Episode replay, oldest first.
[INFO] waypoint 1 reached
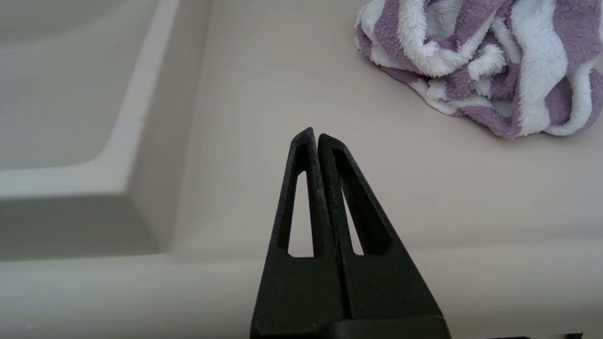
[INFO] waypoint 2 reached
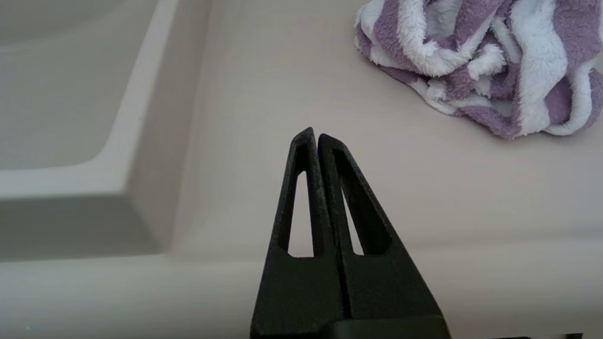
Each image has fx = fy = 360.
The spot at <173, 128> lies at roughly 217 mm from the camera.
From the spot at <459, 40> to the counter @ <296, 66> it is 118 mm.
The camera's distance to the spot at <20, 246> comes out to 171 mm.
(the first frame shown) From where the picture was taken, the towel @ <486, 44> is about 220 mm away.
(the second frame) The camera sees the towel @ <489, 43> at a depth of 219 mm.
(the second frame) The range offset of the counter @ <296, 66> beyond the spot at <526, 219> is 82 mm.
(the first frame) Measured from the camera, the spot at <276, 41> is 302 mm away.
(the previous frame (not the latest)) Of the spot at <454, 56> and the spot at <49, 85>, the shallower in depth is the spot at <454, 56>.
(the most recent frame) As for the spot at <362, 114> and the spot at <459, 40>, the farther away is the spot at <362, 114>.
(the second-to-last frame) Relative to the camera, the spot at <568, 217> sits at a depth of 200 mm.
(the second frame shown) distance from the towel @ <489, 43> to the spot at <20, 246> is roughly 278 mm
